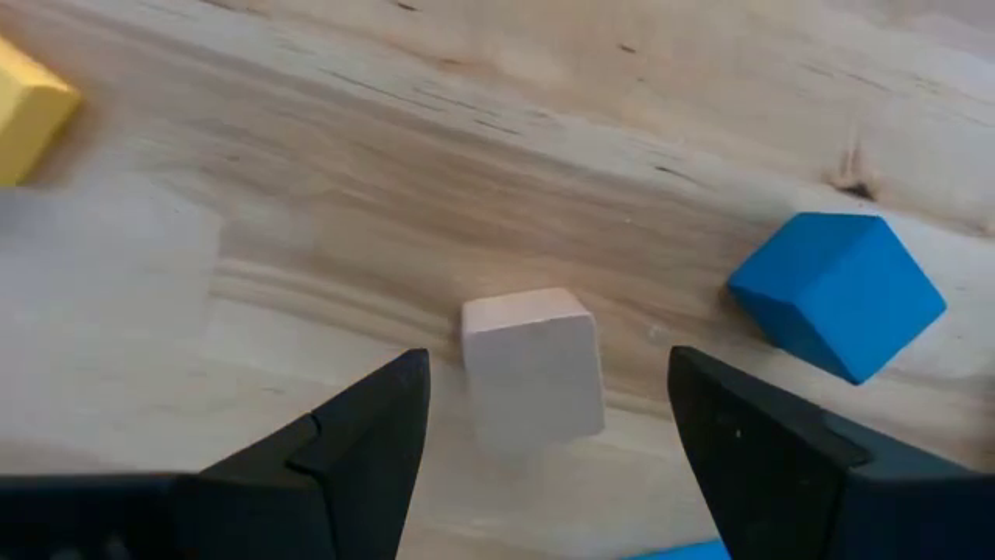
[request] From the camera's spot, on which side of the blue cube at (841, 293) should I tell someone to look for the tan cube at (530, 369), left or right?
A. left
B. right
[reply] A
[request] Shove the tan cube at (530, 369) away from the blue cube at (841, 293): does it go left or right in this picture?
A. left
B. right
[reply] A
